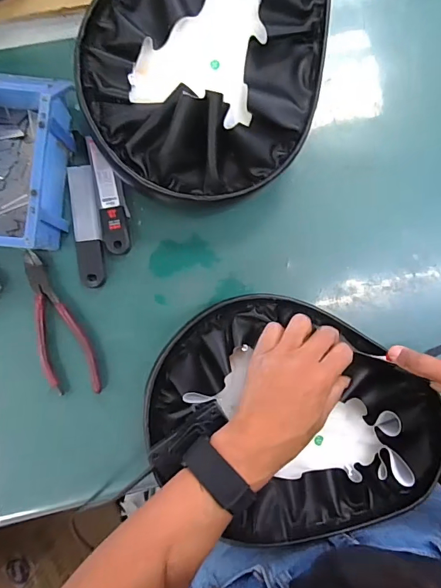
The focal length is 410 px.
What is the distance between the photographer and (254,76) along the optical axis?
16.21 inches

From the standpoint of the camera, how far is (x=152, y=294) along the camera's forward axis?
46.3 centimetres

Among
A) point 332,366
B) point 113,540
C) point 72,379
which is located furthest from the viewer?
point 72,379

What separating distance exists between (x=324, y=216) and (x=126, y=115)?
227 millimetres

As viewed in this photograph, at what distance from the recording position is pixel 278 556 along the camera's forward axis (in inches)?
14.33

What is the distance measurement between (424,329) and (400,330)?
0.092 feet

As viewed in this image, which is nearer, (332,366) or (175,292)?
(332,366)

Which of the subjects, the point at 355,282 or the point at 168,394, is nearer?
the point at 168,394

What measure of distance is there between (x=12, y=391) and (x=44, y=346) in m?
0.057

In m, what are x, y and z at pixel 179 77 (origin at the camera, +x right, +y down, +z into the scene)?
(-0.039, -0.211, 0.412)

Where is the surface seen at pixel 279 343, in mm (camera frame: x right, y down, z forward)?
(50, 42, 338)

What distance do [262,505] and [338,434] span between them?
97 mm

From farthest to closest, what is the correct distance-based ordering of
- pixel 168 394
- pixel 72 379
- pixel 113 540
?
pixel 72 379
pixel 168 394
pixel 113 540

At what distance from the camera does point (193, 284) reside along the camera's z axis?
0.461 meters

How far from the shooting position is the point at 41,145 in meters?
0.399

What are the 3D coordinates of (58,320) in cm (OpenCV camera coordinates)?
(-16.8, 2.8, 45.6)

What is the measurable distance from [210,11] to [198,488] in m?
0.431

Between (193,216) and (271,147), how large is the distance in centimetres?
11.4

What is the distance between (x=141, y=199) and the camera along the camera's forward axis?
0.463 meters

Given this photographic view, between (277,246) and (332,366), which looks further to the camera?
(277,246)

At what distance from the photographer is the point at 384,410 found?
1.186ft

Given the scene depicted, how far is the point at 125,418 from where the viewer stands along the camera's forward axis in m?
0.455

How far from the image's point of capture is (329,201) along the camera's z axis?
458mm
